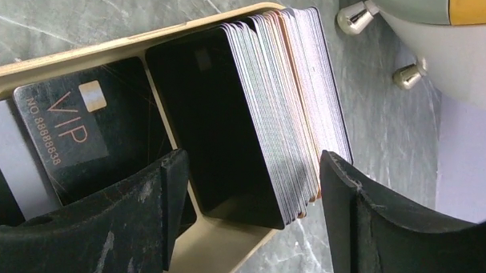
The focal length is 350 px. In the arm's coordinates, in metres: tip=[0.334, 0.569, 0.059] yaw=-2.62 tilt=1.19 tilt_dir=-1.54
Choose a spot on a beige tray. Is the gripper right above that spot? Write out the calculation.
Beige tray: pixel (216, 244)
Going straight down, the gripper lands at: (253, 158)
Gap right in the image ~ 0.000 m
Gap up in the image ~ -0.040 m
Image right, in the arm's axes = (cos(yaw), sin(yaw)) = (cos(-2.62), sin(-2.62)) = (-0.867, -0.498)
Image up, in the arm's axes = (-sin(yaw), cos(yaw)) = (0.498, -0.867)
Move = gap right * image right + gap up * image up = 0.000 * (-0.867, -0.498) + (-0.040) * (0.498, -0.867) = (-0.020, 0.035) m
Target = tip + move = (0.334, 0.569) + (-0.020, 0.035) = (0.314, 0.604) m
Length of the move = sqrt((-0.020)**2 + 0.035**2) = 0.040 m
Lined up (within 0.02 m)? 0.040 >= 0.02, so no
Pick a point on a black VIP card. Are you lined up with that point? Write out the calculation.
Black VIP card: pixel (89, 111)
Going straight down, the gripper lands at: (253, 158)
Gap right in the image ~ -0.053 m
Gap up in the image ~ 0.019 m
Image right, in the arm's axes = (cos(yaw), sin(yaw)) = (cos(-2.62), sin(-2.62)) = (-0.867, -0.498)
Image up, in the arm's axes = (-sin(yaw), cos(yaw)) = (0.498, -0.867)
Move = gap right * image right + gap up * image up = -0.053 * (-0.867, -0.498) + 0.019 * (0.498, -0.867) = (0.055, 0.010) m
Target = tip + move = (0.334, 0.569) + (0.055, 0.010) = (0.389, 0.579) m
Length of the move = sqrt(0.055**2 + 0.010**2) = 0.056 m
Lined up (within 0.02 m)? 0.056 >= 0.02, so no
